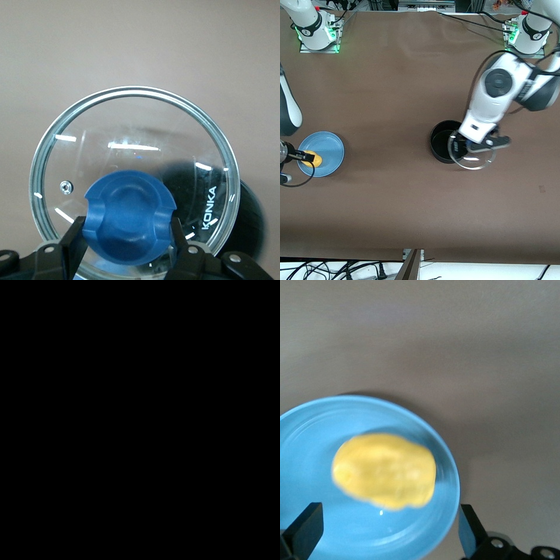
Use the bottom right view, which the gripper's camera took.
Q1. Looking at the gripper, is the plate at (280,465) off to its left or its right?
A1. Left

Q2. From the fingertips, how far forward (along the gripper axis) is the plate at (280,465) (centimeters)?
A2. About 5.9 centimeters

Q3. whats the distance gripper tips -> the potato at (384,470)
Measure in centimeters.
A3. About 3.1 centimeters

